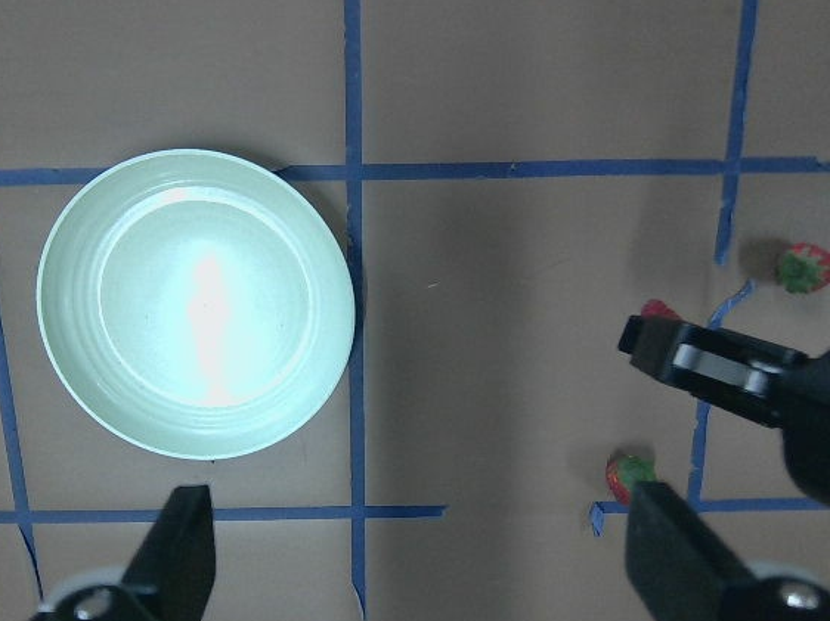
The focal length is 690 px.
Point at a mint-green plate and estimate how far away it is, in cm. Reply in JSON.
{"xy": [195, 295], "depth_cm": 44.7}
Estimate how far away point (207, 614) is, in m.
0.512
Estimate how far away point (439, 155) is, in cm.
43.2
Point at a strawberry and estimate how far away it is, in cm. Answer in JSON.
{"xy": [805, 261], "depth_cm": 42.6}
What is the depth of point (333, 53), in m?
0.417
